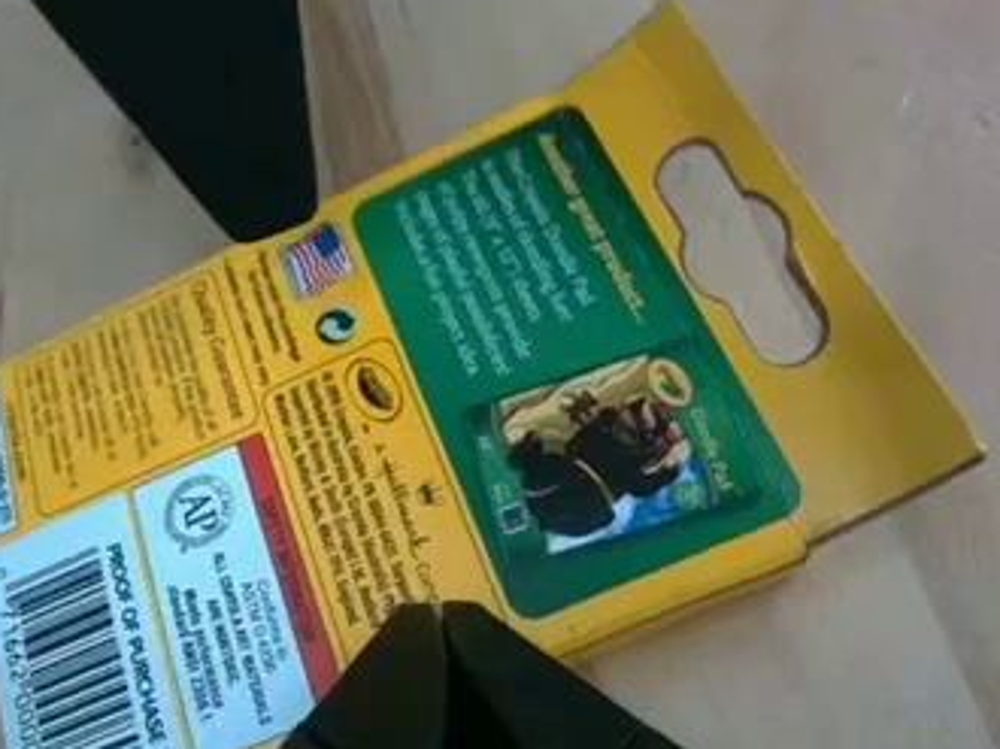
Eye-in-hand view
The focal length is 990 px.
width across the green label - 1.3 inches
